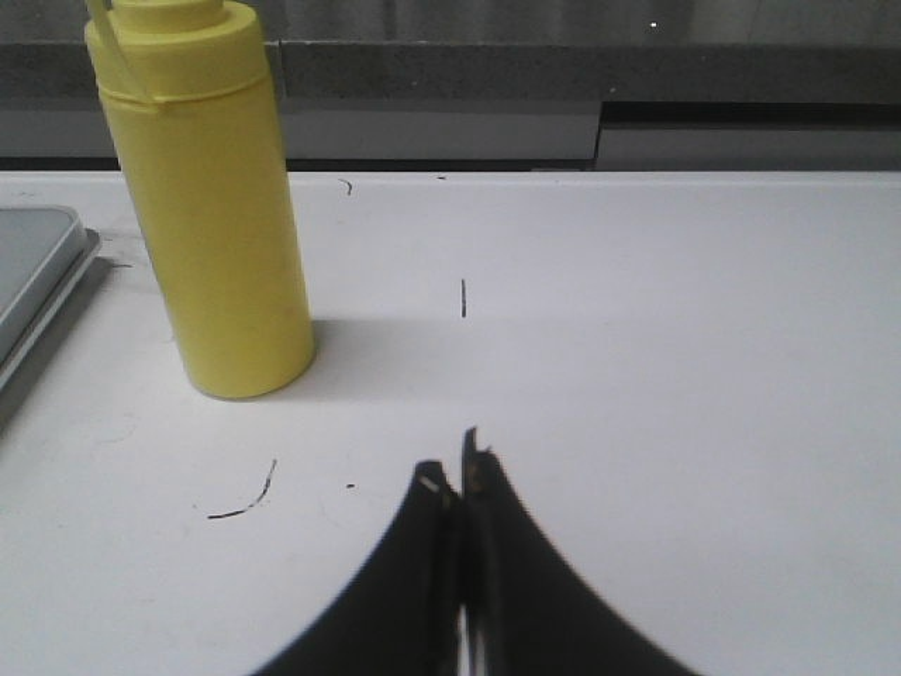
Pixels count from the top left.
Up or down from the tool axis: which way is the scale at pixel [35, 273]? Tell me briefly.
It's down in the gripper's frame.

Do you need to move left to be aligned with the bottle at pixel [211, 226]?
Yes.

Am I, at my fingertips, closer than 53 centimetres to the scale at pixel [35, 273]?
Yes.

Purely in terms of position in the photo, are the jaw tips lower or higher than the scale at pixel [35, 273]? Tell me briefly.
The jaw tips are lower in the photo.

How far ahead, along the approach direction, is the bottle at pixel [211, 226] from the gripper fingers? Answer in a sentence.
The forward distance from the fingertips along the tool axis to the bottle at pixel [211, 226] is 167 millimetres.

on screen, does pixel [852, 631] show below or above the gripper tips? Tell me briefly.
In the shot, pixel [852, 631] is below the gripper tips.

